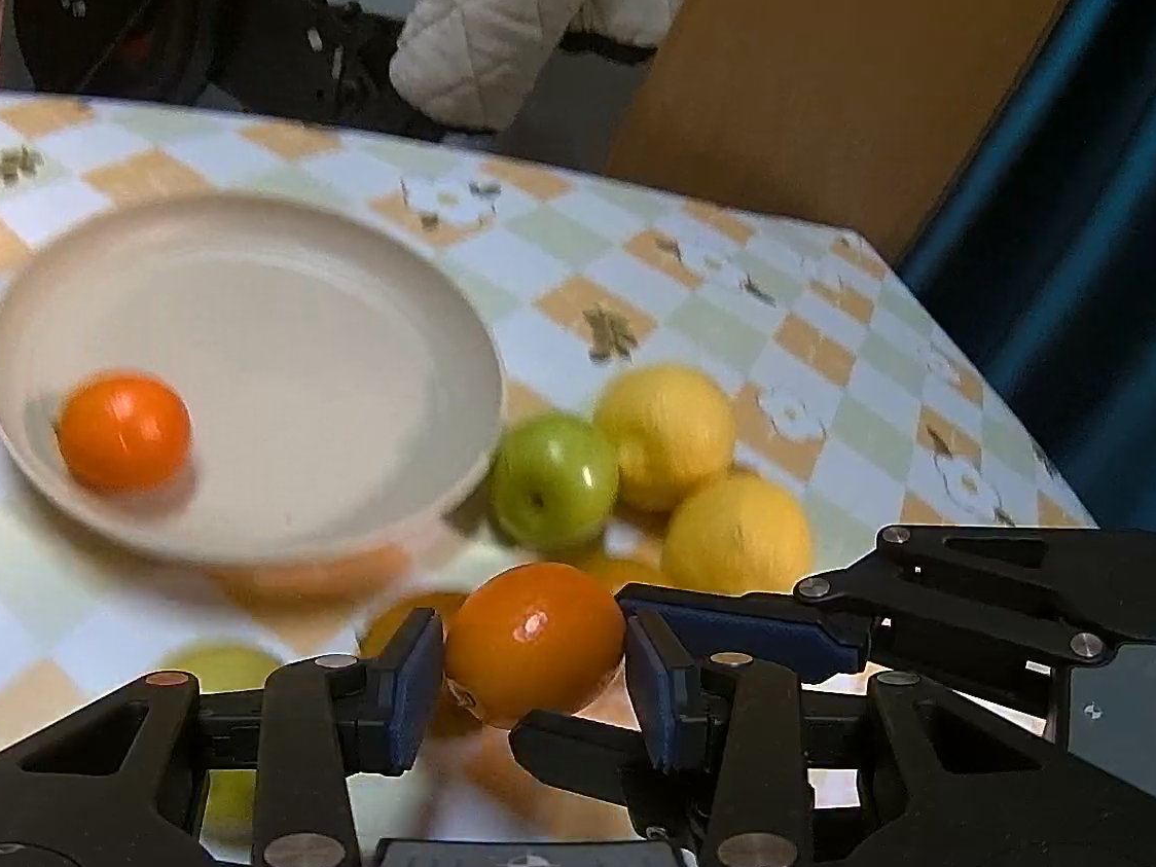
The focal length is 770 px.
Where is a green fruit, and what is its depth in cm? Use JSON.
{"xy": [556, 462], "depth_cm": 25.6}
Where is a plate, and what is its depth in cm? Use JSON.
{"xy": [333, 374], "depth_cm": 29.5}
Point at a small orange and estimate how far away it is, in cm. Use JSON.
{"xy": [122, 425], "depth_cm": 20.8}
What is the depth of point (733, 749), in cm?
8.2
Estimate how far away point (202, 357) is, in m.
0.275
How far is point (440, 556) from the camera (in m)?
0.262
